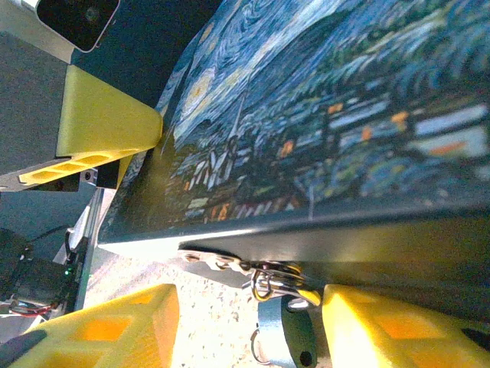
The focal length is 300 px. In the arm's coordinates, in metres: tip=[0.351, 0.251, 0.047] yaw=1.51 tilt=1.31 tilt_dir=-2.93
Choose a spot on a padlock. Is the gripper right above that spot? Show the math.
Padlock: at (285, 334)
Spot straight below the gripper: (296, 315)
Error right in the image ~ -0.006 m
Error up in the image ~ -0.004 m
Image right, in the arm's axes = (cos(yaw), sin(yaw)) = (cos(1.51), sin(1.51)) = (0.061, 0.998)
Image up, in the arm's axes = (-sin(yaw), cos(yaw)) = (-0.998, 0.061)
Move = error right * image right + error up * image up = -0.006 * (0.061, 0.998) + (-0.004) * (-0.998, 0.061) = (0.004, -0.006) m
New position = tip + move = (0.351, 0.251) + (0.004, -0.006) = (0.355, 0.245) m
Distance to move = sqrt(0.004**2 + (-0.006)**2) = 0.007 m
Lined up (within 0.02 m)? 0.007 < 0.02, so yes
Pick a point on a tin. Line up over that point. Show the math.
Tin: at (321, 115)
Spot straight below the gripper: (296, 315)
Error right in the image ~ 0.054 m
Error up in the image ~ 0.004 m
Image right, in the arm's axes = (cos(yaw), sin(yaw)) = (cos(1.51), sin(1.51)) = (0.061, 0.998)
Image up, in the arm's axes = (-sin(yaw), cos(yaw)) = (-0.998, 0.061)
Move = error right * image right + error up * image up = 0.054 * (0.061, 0.998) + 0.004 * (-0.998, 0.061) = (-0.001, 0.054) m
New position = tip + move = (0.351, 0.251) + (-0.001, 0.054) = (0.350, 0.305) m
Distance to move = sqrt((-0.001)**2 + 0.054**2) = 0.054 m
Lined up already (within 0.02 m)? 0.054 >= 0.02, so no
